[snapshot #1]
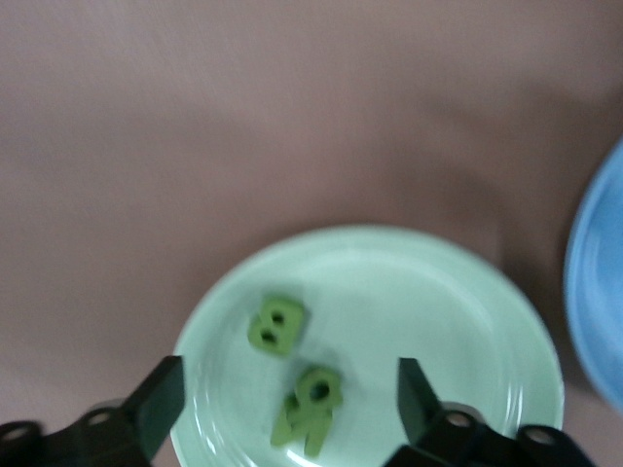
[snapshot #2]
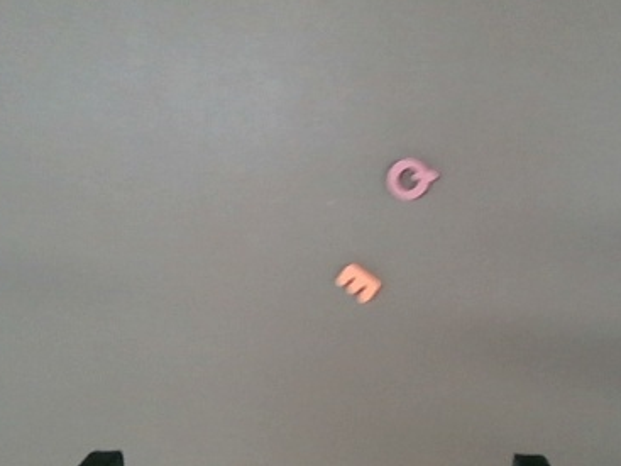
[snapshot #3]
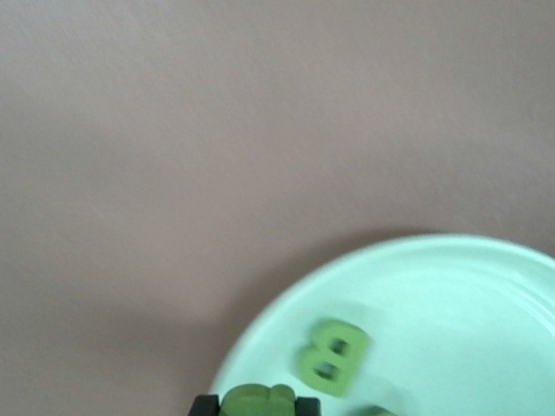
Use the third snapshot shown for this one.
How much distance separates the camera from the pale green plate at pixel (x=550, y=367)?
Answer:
about 222 mm
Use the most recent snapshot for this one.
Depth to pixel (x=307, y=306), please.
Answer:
about 206 mm
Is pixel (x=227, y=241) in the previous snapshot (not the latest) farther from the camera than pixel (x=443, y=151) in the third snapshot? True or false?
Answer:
true
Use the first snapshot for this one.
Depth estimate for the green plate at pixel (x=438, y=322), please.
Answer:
about 199 mm
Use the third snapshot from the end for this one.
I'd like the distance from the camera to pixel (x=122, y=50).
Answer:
about 183 mm
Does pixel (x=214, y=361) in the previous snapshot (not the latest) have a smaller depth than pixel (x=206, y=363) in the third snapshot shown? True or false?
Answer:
false
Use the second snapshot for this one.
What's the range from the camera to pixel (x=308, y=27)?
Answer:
about 542 mm
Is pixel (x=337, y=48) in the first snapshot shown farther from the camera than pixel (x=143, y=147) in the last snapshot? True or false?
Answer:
false
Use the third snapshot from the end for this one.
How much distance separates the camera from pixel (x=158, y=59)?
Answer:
about 184 mm
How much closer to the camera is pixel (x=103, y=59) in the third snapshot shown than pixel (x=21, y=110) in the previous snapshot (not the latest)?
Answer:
377 mm
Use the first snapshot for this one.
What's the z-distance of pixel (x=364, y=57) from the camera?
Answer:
about 180 mm
